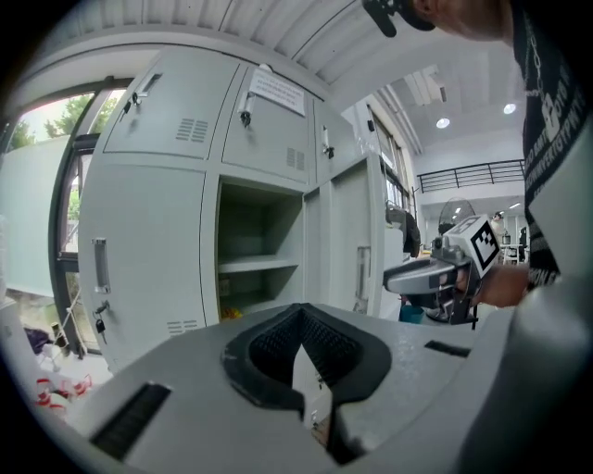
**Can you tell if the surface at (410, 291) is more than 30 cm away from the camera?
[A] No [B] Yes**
[A] No

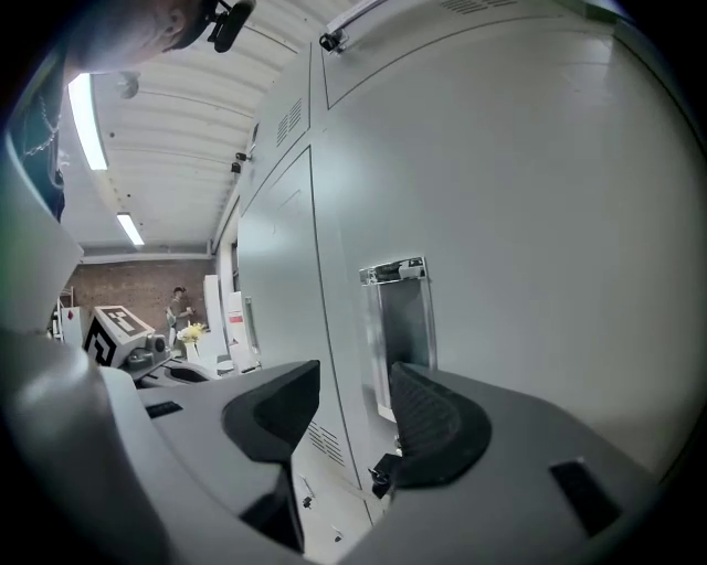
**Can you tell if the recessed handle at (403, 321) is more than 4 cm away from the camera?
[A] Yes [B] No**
[A] Yes

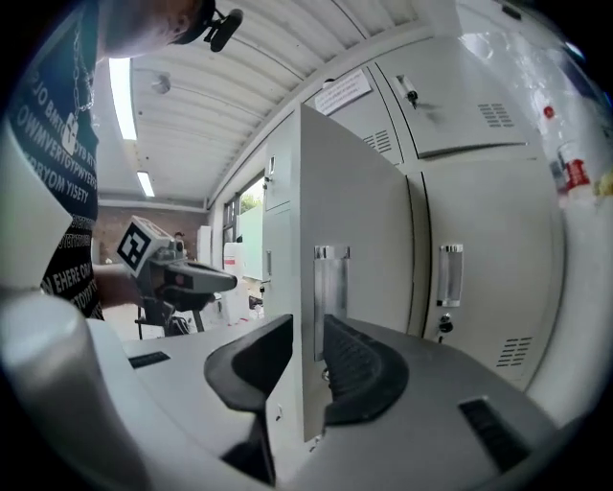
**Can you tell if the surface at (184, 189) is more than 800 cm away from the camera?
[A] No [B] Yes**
[A] No

